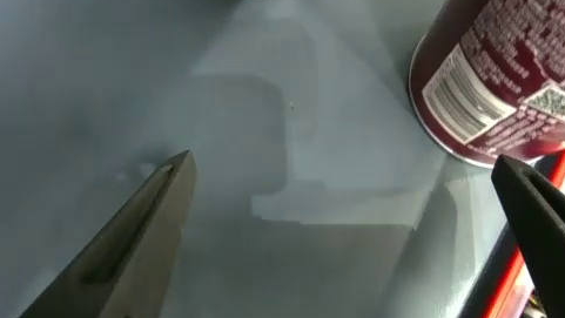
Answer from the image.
I'd like to know the distance between the point at (x=297, y=248) and the point at (x=437, y=264). Answer in millimeters. No need to be exact. -> 51 millimeters
Estimate how far from the lens the point at (x=64, y=302) is. Answer in millimeters. No need to be exact. -> 75 millimeters
So how far away from us is the point at (x=336, y=134) in this picture? Answer in millimeters. No need to be exact. -> 149 millimeters
From the camera, how far is the point at (x=355, y=181)? Answer in millimeters. No need to be exact. -> 143 millimeters
Taking depth into account, what's the distance between the point at (x=64, y=302) and the point at (x=305, y=291)? Answer in millimeters. No need to be exact. -> 80 millimeters
Estimate the camera's range to the point at (x=297, y=248). Answer in millimeters. No need to be exact. -> 139 millimeters
How far does the point at (x=305, y=291) lie from the point of view of this shot? Answer in millimeters. No need to be exact. -> 134 millimeters
